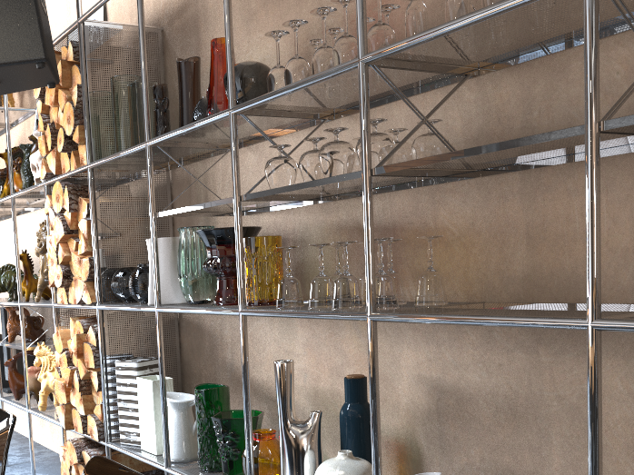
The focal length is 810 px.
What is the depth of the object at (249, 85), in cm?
238.6
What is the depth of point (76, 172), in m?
3.702
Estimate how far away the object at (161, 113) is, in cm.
288.4
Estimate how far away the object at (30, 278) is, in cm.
447.1
